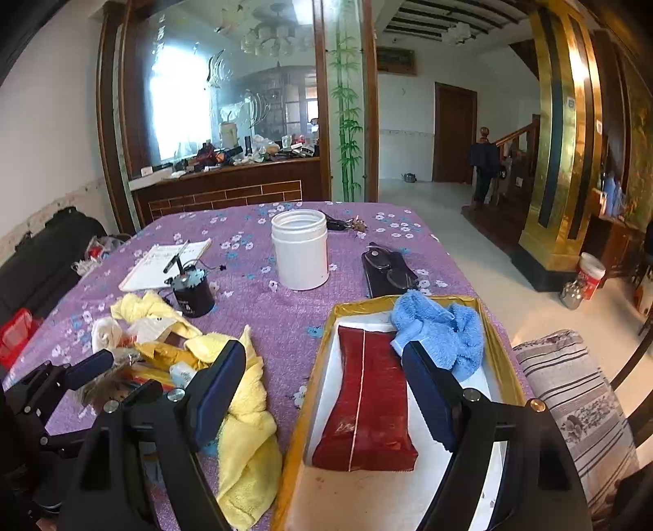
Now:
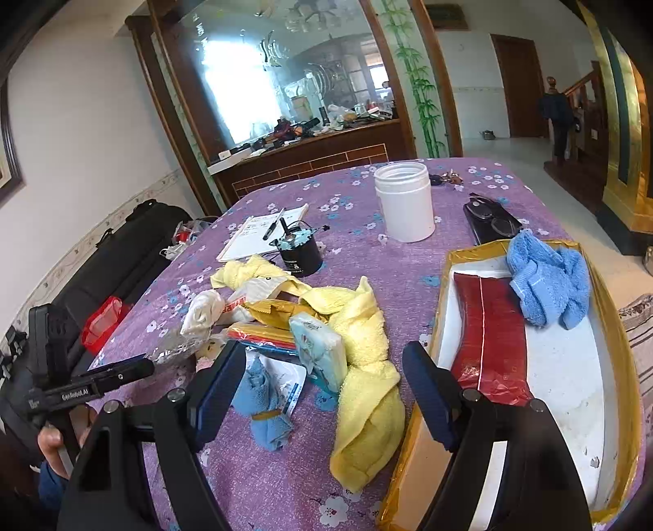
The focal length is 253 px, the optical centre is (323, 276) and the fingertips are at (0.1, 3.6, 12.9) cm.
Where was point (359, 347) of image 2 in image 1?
[235, 399]
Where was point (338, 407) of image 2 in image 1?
[218, 454]
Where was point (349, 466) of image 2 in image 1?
[235, 508]
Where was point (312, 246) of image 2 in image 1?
[204, 288]
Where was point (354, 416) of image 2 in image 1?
[233, 462]
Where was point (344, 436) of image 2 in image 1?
[225, 480]
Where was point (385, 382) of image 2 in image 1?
[262, 432]
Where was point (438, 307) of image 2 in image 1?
[316, 363]
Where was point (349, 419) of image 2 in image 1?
[229, 466]
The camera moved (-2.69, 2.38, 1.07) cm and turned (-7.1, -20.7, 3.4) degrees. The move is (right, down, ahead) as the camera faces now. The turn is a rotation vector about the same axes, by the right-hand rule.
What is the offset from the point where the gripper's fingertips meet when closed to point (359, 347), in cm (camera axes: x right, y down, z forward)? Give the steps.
Match in image 1: (235, 399)
Lens distortion: too large to triangulate
Estimated depth ≈ 20.9 cm
Right of the camera ≈ 3.1 cm
Down from the camera ≈ 6.1 cm
Offset = (right, down, depth) - fingertips = (3.1, 6.1, 20.9) - (0.1, 3.6, 12.9) = (3.0, 2.5, 8.0) cm
If I closed now, would that point be between the fingertips? no
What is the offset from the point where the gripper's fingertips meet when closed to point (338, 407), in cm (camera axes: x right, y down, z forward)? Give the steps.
Match in image 1: (218, 454)
Lens distortion: too large to triangulate
Estimated depth ≈ 18.1 cm
Right of the camera ≈ 1.2 cm
Down from the camera ≈ 10.4 cm
Offset = (right, down, depth) - fingertips = (1.2, 10.4, 18.1) - (0.1, 3.6, 12.9) = (1.1, 6.8, 5.2) cm
If I closed now, would that point be between the fingertips? no
